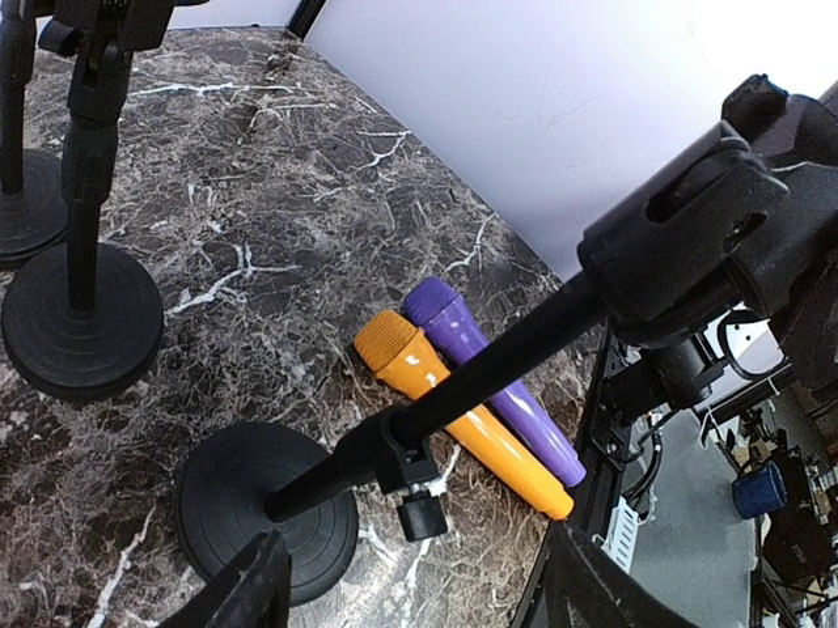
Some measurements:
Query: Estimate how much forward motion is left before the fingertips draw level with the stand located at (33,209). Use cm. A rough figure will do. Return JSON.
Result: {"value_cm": 17}
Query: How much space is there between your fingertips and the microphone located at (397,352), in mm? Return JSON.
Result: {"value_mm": 221}
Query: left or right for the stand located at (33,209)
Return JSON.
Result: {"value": "left"}
